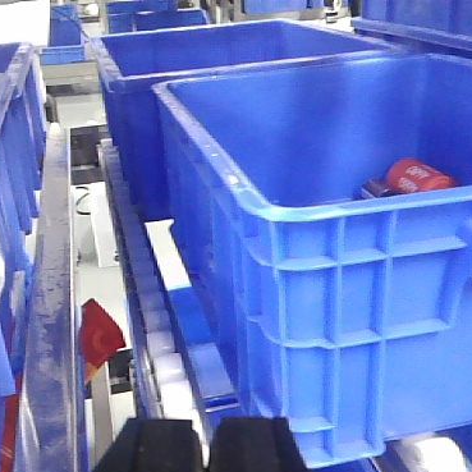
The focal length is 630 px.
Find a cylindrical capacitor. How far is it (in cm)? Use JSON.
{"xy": [409, 175], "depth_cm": 68.1}
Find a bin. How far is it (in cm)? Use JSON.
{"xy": [398, 316], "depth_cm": 34.4}
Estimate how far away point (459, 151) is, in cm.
65.5
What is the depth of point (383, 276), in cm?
32.5
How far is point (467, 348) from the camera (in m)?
0.364
